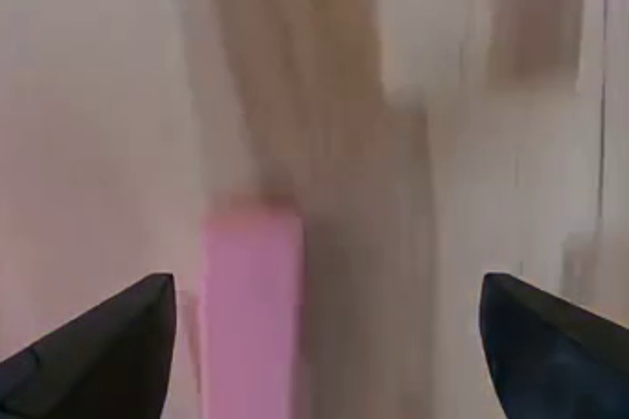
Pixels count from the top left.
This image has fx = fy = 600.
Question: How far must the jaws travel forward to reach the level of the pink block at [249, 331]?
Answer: Roughly 3.1 cm.

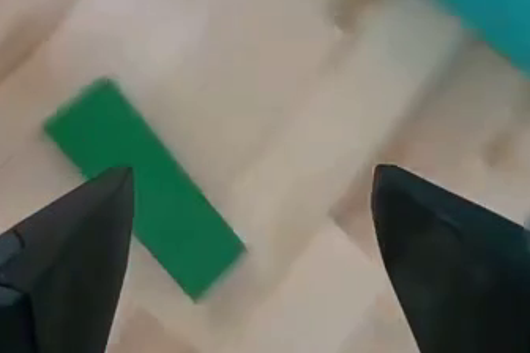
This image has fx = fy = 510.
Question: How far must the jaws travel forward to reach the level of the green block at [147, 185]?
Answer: Roughly 5.1 cm.

